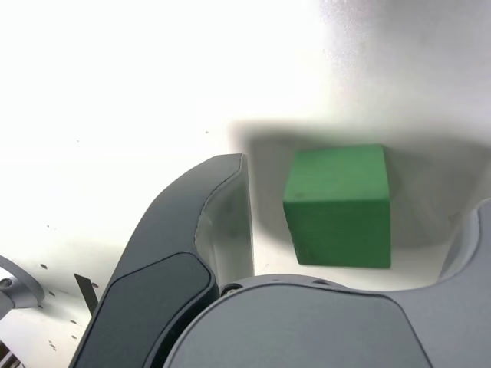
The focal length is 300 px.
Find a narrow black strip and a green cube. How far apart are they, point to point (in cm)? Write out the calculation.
Narrow black strip: pixel (84, 283), depth ~ 32.5 cm
Green cube: pixel (336, 205), depth ~ 11.0 cm
Gap in the image plane ~ 23.1 cm
Depth gap = 32.5 - 11.0 = 21.5 cm
Straight-line distance = sqrt(gap in the image plane**2 + depth gap**2) = sqrt(23.1**2 + 21.5**2) = 31.6 cm
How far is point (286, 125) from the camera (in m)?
0.145
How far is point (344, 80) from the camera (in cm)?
12.5
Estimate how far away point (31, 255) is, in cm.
32.2
